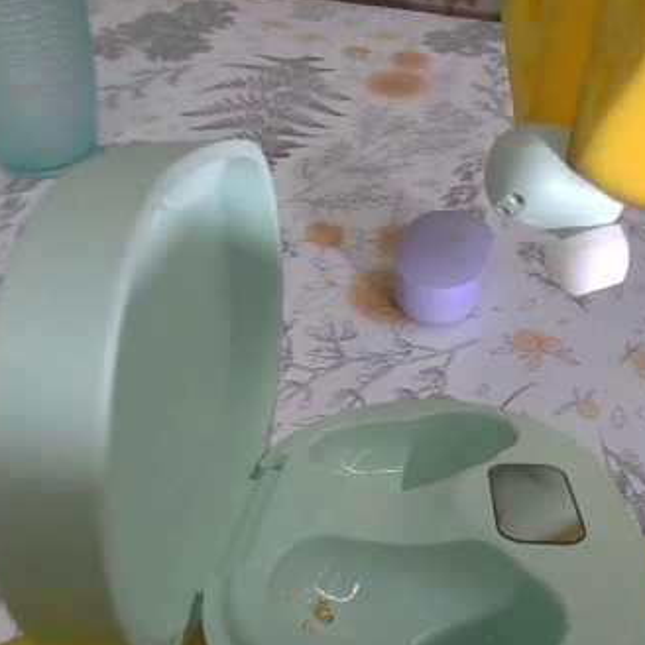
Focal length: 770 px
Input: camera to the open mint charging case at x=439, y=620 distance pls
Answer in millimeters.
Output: The depth is 67 mm.
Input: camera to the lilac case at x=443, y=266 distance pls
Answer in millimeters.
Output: The depth is 326 mm.
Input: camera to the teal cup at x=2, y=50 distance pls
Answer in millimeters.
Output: The depth is 353 mm.
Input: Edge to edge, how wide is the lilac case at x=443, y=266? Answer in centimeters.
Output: Roughly 3.9 cm.
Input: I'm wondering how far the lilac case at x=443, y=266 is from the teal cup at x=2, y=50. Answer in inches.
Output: Around 9.0 in, point to point.
